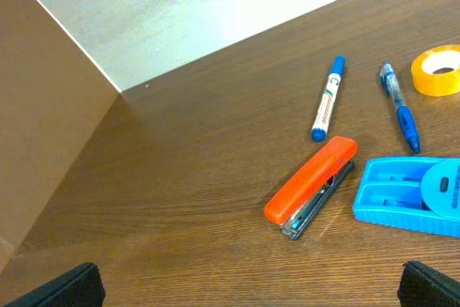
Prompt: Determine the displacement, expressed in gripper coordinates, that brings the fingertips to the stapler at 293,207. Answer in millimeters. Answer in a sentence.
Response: The TCP reaches the stapler at 293,207 after a tool-frame translation of 31 mm right, 61 mm down and 132 mm forward.

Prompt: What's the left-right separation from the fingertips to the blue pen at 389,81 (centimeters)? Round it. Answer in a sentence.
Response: Compared with the fingertips, the blue pen at 389,81 sits off to the side by 14 cm right.

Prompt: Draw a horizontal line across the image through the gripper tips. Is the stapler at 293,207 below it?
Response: No.

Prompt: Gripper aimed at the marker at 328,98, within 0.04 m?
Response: No

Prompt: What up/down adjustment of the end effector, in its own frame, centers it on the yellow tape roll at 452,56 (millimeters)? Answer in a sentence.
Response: In the gripper frame, the vertical correction needed to align with the yellow tape roll at 452,56 is 42 mm up.

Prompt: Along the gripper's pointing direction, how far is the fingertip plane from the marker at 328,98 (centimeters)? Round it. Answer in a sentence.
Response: The remaining forward travel before the fingers are even with the marker at 328,98 is 27 cm.

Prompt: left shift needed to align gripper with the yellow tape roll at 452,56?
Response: No

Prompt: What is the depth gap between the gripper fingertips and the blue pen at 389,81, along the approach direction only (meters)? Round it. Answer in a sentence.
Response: Only counting the approach direction, the blue pen at 389,81 is forward of the fingertip plane by 0.26 m.

